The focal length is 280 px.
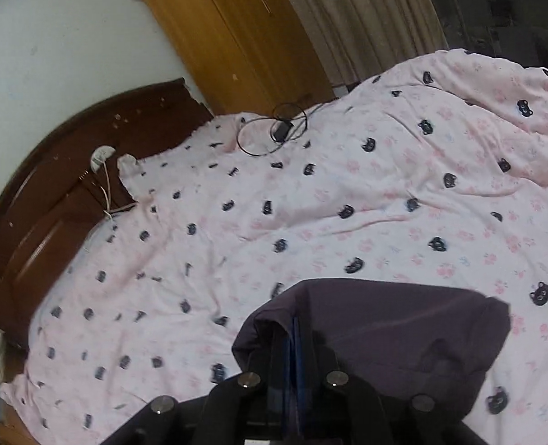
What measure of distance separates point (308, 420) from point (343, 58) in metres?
1.90

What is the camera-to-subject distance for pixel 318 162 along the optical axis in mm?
547

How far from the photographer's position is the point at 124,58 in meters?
1.10

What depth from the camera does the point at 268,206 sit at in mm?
579

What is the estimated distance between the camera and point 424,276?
0.34 meters

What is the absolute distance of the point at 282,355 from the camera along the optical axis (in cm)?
9.0

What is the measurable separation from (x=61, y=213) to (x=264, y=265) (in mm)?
942

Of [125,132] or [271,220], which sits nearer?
[271,220]

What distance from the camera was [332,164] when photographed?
1.728 feet

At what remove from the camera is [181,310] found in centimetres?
51.0

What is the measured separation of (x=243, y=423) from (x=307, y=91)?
5.595ft

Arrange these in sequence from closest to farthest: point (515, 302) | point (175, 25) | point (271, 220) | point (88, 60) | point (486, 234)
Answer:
point (515, 302)
point (486, 234)
point (271, 220)
point (88, 60)
point (175, 25)

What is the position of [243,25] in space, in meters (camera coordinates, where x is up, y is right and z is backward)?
(0.988, -0.164, -1.117)

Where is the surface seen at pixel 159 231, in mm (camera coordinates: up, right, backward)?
(-21, -348, -788)

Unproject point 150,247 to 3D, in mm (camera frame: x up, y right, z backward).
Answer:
(-67, -363, -754)

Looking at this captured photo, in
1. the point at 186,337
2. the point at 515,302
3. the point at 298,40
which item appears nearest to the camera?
the point at 515,302

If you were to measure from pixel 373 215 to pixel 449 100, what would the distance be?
0.29 meters

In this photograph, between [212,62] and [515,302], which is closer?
[515,302]

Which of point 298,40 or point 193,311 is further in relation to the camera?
point 298,40

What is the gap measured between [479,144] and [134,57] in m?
1.53

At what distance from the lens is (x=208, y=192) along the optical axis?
715 mm

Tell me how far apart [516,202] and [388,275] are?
0.849 ft

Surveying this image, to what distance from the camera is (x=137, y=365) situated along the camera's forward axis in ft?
1.44
